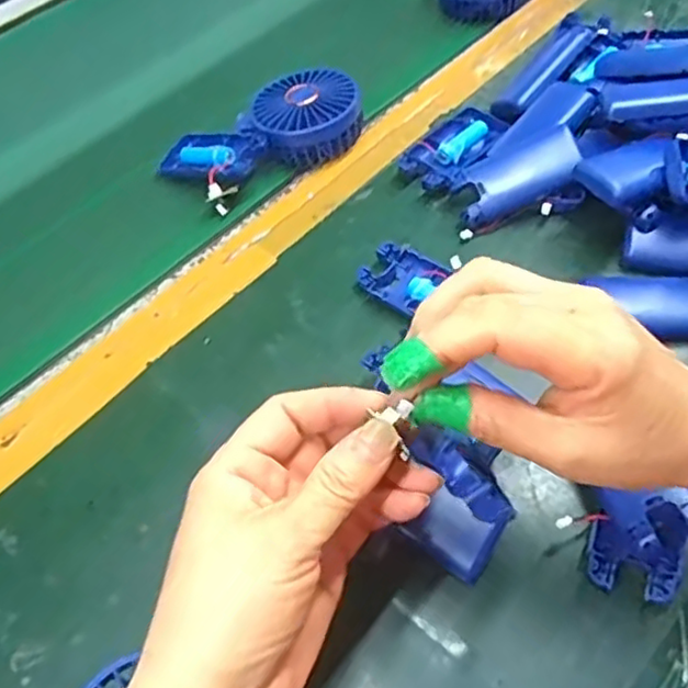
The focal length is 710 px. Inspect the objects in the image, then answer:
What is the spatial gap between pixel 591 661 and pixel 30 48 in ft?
2.431

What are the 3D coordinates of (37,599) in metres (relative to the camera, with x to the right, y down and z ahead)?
(-0.163, 0.136, 0.393)

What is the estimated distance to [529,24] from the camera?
61.9 cm

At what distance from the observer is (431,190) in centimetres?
51.6

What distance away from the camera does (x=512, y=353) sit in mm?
247

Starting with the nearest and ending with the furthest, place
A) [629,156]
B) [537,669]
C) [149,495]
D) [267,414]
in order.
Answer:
[267,414], [537,669], [149,495], [629,156]

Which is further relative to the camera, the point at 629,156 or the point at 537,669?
the point at 629,156

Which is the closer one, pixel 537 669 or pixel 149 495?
pixel 537 669

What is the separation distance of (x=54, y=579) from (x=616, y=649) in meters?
0.296

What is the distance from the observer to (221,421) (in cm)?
43.4

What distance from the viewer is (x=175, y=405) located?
0.447 meters

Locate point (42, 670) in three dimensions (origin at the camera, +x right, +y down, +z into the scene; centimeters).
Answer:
(-15.2, 16.4, 37.5)

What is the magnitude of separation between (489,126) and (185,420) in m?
0.322

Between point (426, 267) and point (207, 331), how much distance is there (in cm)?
15.2

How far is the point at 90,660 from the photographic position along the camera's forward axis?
0.375 meters

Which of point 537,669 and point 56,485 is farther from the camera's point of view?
point 56,485

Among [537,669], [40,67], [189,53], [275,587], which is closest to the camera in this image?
[275,587]

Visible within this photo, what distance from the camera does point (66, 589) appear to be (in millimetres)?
394

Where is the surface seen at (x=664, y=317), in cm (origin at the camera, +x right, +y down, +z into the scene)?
(20.3, -1.7, 44.6)

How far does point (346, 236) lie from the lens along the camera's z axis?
1.674 ft

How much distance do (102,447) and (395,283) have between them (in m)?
0.212

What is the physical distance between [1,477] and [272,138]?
11.61 inches

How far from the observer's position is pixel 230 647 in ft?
0.773
